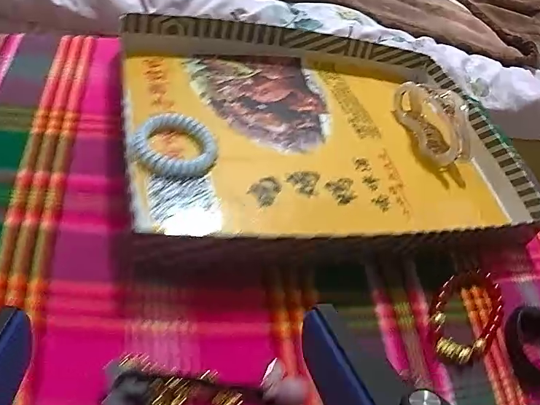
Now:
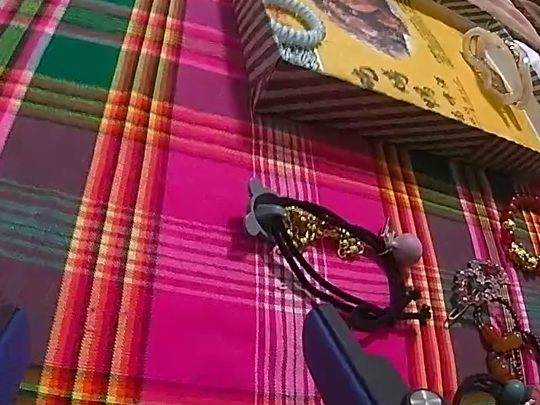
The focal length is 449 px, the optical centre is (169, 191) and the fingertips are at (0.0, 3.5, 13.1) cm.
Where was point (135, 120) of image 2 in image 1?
[15, 303]
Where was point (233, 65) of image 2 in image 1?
[115, 218]
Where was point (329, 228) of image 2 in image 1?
[201, 388]
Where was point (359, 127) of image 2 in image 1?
[249, 262]
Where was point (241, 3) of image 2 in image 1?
[123, 142]
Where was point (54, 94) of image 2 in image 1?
out of view
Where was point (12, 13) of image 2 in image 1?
out of view
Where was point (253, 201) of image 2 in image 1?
[113, 382]
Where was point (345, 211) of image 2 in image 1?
[222, 366]
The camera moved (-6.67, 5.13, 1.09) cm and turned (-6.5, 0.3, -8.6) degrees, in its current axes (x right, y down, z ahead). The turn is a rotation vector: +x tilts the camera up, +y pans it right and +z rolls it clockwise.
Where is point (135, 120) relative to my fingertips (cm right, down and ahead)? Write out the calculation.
In image 1: (15, 303)
Lens distortion: too large to triangulate
Estimated depth ≈ 19.6 cm
Right of the camera = (x - centre x) × depth / focal length = (135 - 169) × 19.6 / 449 = -1.5 cm
Down from the camera = (y - centre y) × depth / focal length = (120 - 191) × 19.6 / 449 = -3.1 cm
Offset = (right, down, depth) - fingertips = (-1.5, -3.1, 19.6) - (0.0, 3.5, 13.1) = (-1.5, -6.6, 6.5) cm
Is that point where the fingertips would close? no
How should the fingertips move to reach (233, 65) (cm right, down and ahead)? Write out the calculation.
In image 1: (115, 218)
Lens distortion: small
With the camera's turn undone = (115, 218) rotated by (6.5, -0.3, 8.6) degrees = (113, 159)
Parallax in x = 113 - 233 = -120 px
Pixels from centre = 113 - 169 = -56 px
Depth = (focal length × move right - pixels from centre × move ahead) / parallax = (449 × (-6.67) - (-56) × 1.09) / (-120) = (-2994.83 - (-61.04)) / (-120) = -2933.79 / (-120) = 24.4 cm
Right of the camera ≈ 3.6 cm
Down from the camera ≈ -7.1 cm
Offset = (right, down, depth) - fingertips = (3.6, -7.1, 24.4) - (0.0, 3.5, 13.1) = (3.6, -10.6, 11.3) cm
Is that point where the fingertips would close? no
